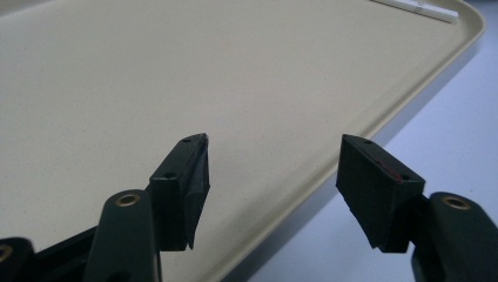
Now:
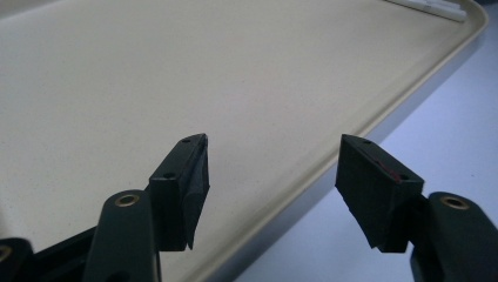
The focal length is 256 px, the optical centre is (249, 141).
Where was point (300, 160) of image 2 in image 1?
[295, 166]
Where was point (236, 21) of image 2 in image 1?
[234, 20]
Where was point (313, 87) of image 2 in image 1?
[311, 90]
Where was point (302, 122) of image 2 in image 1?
[299, 127]
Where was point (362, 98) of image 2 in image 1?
[361, 103]
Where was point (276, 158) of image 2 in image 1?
[271, 163]
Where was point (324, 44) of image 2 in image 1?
[324, 46]
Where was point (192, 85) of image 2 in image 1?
[185, 84]
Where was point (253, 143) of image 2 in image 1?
[246, 147]
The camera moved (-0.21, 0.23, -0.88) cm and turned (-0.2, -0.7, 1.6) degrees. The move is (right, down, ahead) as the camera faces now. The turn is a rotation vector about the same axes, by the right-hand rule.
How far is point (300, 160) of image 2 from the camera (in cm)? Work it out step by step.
Same point in image 1: (295, 166)
Lens distortion: small
With the camera's turn undone = (295, 166) rotated by (0.2, 0.7, -1.6) degrees = (299, 164)
Shift in y = 164 - 160 = 4 px, too small to triangulate
Estimated depth ≈ 19.0 cm
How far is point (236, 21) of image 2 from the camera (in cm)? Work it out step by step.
Same point in image 1: (234, 20)
Lens distortion: small
With the camera's turn undone = (234, 20) rotated by (0.2, 0.7, -1.6) degrees = (234, 19)
Shift in x = 234 - 236 = -2 px, too small to triangulate
Estimated depth ≈ 28.7 cm
